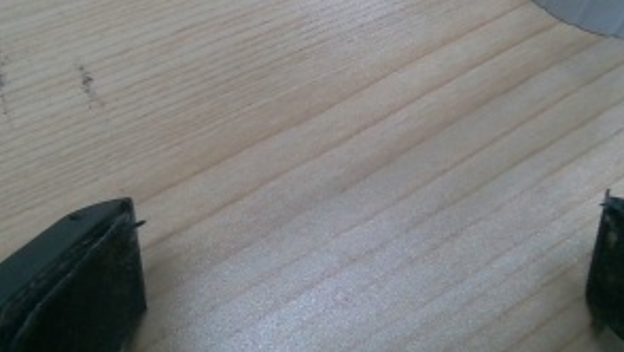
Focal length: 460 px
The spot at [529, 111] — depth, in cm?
11.6 cm.
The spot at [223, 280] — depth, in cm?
9.7 cm.
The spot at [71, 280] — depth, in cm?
6.3 cm.
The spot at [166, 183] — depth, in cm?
10.8 cm.
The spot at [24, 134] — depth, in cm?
11.6 cm.
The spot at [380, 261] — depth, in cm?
9.8 cm.
